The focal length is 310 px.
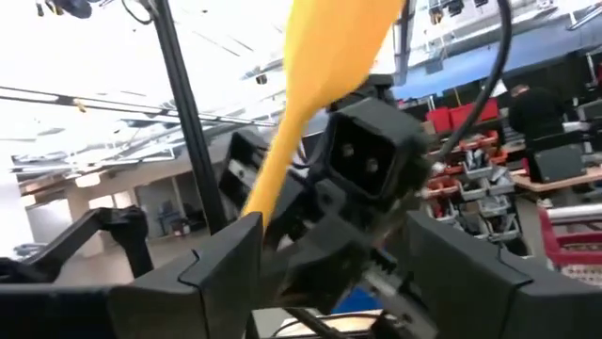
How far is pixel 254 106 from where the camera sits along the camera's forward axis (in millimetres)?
4830

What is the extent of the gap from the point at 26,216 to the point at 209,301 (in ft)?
18.09

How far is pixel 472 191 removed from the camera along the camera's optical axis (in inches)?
77.19

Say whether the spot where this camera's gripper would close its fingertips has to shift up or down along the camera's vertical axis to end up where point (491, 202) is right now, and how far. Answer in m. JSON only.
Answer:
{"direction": "down", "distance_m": 0.178}

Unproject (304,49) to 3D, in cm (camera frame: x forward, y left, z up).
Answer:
(10.0, -0.1, 4.0)

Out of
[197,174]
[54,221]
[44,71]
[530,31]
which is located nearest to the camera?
[197,174]

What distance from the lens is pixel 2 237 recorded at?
12.479 ft

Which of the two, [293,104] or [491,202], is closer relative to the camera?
[293,104]

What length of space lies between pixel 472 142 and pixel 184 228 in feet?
13.95

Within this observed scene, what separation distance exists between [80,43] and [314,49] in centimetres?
365.5

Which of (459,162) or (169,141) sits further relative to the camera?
(169,141)

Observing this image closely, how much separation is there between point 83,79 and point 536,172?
13.914ft

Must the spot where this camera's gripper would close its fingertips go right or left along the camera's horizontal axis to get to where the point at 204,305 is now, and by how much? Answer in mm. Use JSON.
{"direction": "left", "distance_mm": 30}

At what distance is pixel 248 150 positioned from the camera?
22.0cm

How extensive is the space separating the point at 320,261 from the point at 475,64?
477.0 centimetres

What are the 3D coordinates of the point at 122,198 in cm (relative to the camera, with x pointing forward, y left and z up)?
(472.5, 279.5, -40.4)

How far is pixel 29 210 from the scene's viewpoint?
163.25 inches

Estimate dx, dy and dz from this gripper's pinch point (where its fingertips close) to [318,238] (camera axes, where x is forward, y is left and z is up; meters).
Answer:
(0.049, 0.002, -0.016)

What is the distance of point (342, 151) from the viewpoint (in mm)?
186

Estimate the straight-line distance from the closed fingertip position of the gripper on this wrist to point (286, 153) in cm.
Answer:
3.1

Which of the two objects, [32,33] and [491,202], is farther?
[32,33]

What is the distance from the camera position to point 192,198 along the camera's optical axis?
15.912 ft

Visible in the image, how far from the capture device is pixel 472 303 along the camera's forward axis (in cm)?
7.0

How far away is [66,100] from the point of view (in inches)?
133.02

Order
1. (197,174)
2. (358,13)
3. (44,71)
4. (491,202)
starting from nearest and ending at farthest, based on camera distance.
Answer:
1. (358,13)
2. (197,174)
3. (491,202)
4. (44,71)

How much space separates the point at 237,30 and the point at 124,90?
162.6cm

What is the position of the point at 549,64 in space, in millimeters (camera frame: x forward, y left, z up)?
(3635, -2987, 1297)
